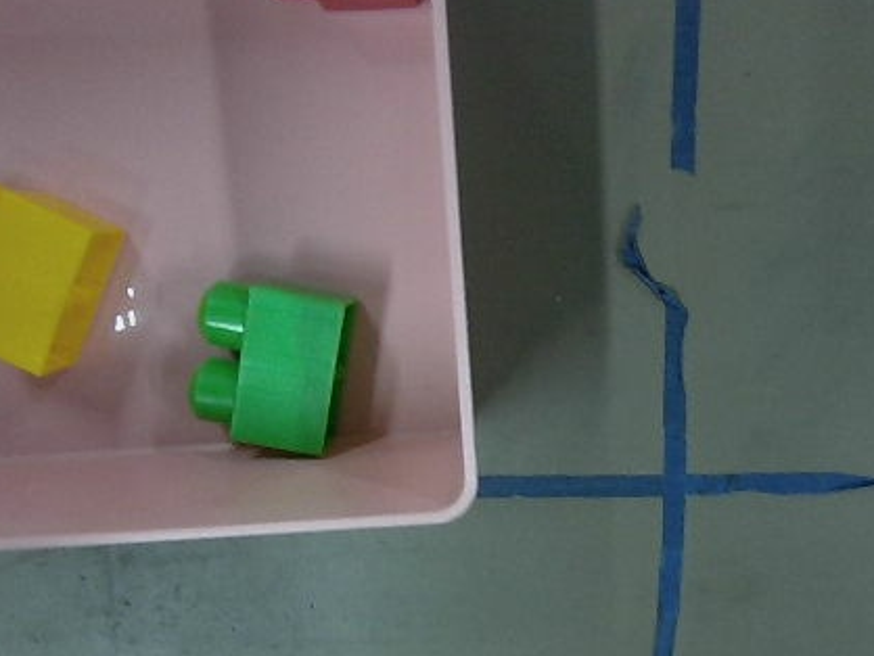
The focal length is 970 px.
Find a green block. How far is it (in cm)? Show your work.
Pixel: (277, 397)
Edge pixels: (254, 443), (281, 289)
Span in pixels = √((281 − 254)² + (443 − 289)²) = 156 px
Physical span ≈ 6.3 cm
Depth = focal length × physical span ÷ span in pixels = 970 × 6.3 ÷ 156 = 39.2 cm
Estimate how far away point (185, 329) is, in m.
0.41
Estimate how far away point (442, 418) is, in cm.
42.1
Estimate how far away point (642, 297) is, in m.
0.41
